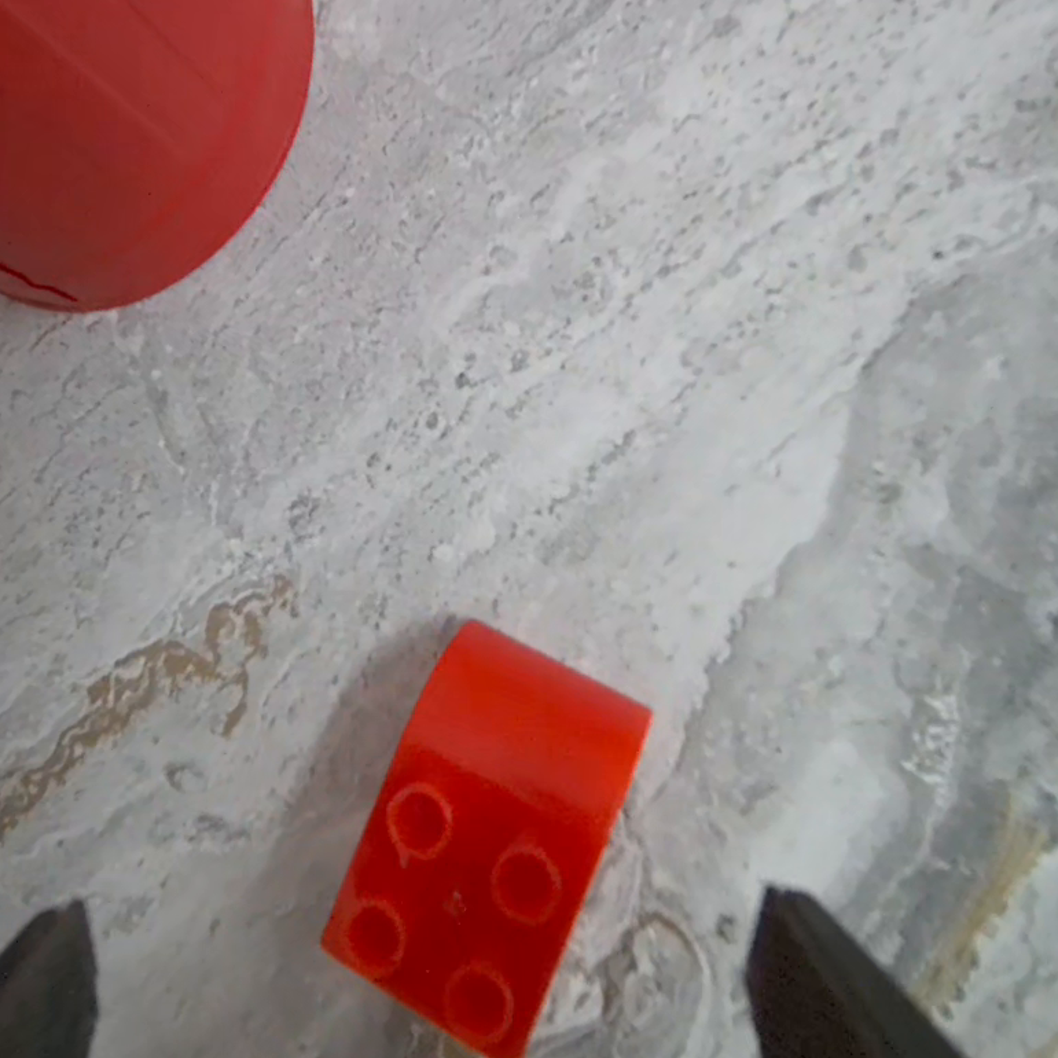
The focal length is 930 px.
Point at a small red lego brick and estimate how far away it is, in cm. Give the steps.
Position in the image: (484, 841)
Endpoints: (375, 799), (591, 886)
Size in pixels = sqrt((591 - 375)^2 + (886 - 799)^2) = 233 px
Actual size ≈ 3.1 cm
Depth = focal length * actual size / size in pixels = 930 * 3.1 / 233 = 12.4 cm
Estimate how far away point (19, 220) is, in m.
0.14
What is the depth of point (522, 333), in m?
0.16
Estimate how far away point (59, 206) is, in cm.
14.0
